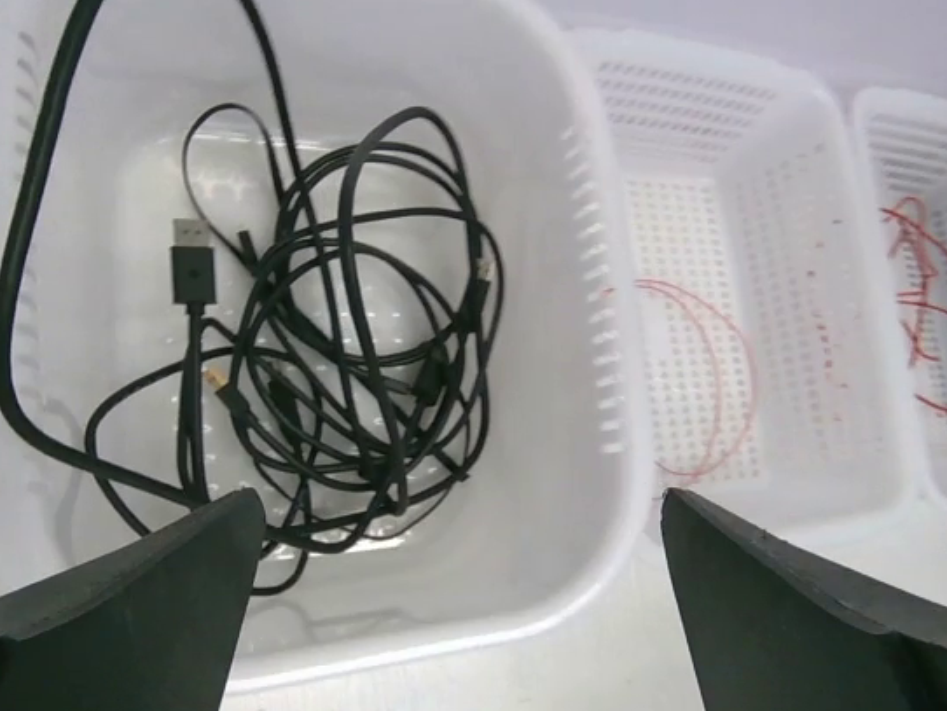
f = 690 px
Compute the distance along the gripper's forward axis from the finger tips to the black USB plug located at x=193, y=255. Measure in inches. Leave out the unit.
7
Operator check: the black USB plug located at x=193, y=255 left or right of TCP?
left
